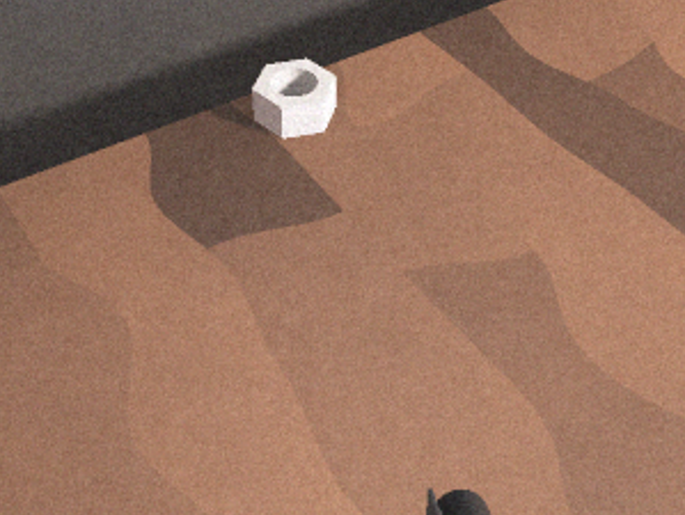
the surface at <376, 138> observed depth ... 15.6 inches
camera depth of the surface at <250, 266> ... 13.5 inches
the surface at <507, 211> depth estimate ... 14.4 inches
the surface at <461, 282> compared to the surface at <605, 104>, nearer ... the surface at <461, 282>
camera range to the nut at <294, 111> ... 15.2 inches
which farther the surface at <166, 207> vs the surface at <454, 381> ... the surface at <166, 207>
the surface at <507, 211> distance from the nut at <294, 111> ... 3.8 inches
